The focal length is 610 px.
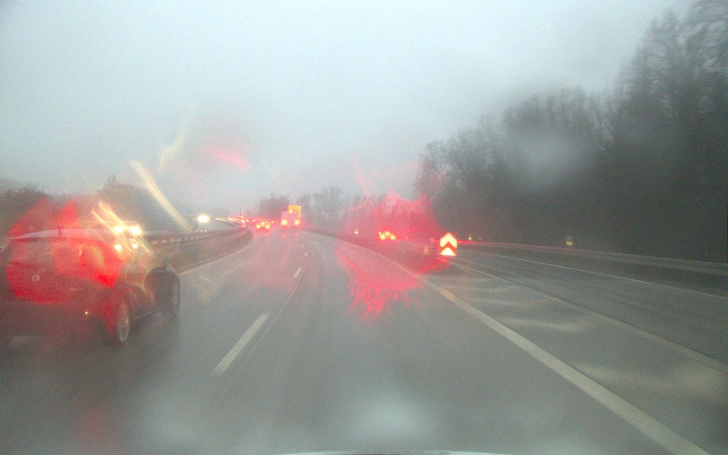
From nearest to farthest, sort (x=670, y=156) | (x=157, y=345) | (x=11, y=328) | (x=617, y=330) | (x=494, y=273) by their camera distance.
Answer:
(x=11, y=328) < (x=157, y=345) < (x=617, y=330) < (x=494, y=273) < (x=670, y=156)

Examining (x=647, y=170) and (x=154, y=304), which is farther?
(x=647, y=170)

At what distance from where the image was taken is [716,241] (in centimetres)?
2420

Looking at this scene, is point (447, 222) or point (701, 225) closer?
point (447, 222)

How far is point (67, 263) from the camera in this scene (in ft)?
20.9

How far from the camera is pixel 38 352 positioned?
5884 millimetres

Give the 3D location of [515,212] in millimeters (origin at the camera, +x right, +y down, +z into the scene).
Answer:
(4967, -382, 20906)

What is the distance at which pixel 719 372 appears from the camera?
649cm

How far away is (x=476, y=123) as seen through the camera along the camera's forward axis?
20.6 metres

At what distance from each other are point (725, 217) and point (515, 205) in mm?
8446

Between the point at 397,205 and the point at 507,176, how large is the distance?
12.6 ft

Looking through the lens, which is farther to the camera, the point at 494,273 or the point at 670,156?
the point at 670,156

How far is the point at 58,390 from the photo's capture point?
5809 mm

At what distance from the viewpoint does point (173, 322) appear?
9573 millimetres

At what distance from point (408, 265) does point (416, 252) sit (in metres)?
0.52

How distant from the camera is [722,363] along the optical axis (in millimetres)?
6864

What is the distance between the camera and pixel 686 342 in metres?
7.76

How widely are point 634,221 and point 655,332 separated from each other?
1027 inches

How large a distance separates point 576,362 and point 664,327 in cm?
329

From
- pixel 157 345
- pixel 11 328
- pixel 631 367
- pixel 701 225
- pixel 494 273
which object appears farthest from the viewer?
pixel 701 225

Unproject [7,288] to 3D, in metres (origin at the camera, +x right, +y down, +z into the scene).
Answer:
(-3.51, 0.60, 5.92)

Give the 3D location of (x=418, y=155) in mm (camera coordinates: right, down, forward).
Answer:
(1678, -2245, 21091)

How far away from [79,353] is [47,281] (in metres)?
0.78
